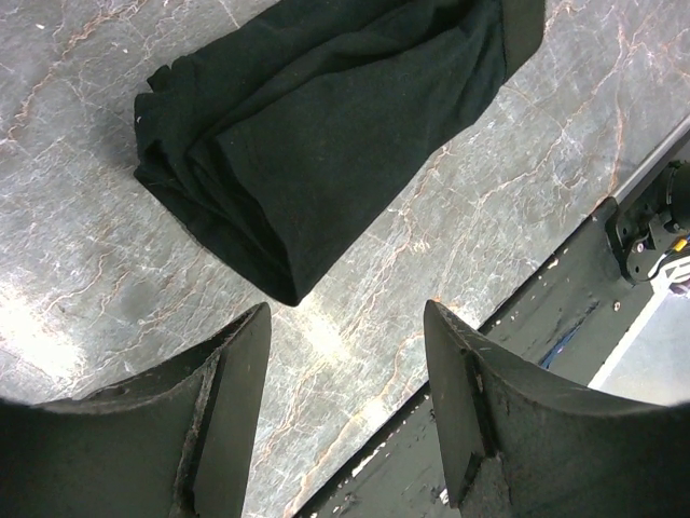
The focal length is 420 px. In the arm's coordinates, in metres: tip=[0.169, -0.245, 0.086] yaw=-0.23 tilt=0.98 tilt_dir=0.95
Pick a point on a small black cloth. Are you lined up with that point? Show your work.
Small black cloth: at (281, 134)
Where the gripper would land if lowered straight down: (281, 298)
Offset right in the image ≈ -0.005 m
Offset up in the image ≈ 0.075 m
Image right, in the arm's axes = (cos(yaw), sin(yaw)) = (cos(-0.23), sin(-0.23)) = (0.974, -0.228)
Image up, in the arm's axes = (-sin(yaw), cos(yaw)) = (0.228, 0.974)
Move = offset right * image right + offset up * image up = -0.005 * (0.974, -0.228) + 0.075 * (0.228, 0.974) = (0.012, 0.074) m
New position = tip + move = (0.169, -0.245) + (0.012, 0.074) = (0.181, -0.171) m
Length of the move = sqrt(0.012^2 + 0.074^2) = 0.075 m
Lined up (within 0.02 m)? 0.075 >= 0.02, so no
